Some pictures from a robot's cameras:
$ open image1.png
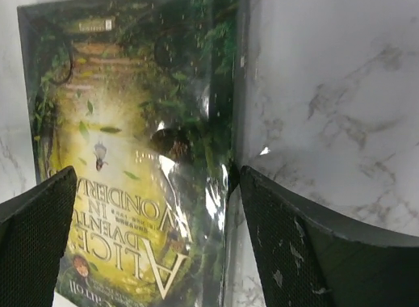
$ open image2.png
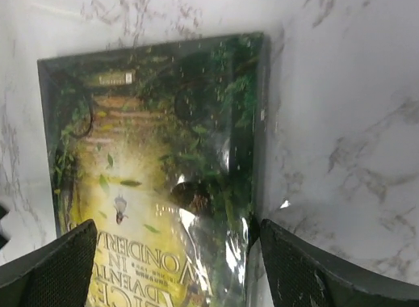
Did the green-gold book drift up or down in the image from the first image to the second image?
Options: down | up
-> down
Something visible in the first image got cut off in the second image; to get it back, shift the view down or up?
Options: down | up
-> down
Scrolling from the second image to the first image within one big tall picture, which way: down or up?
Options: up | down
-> down
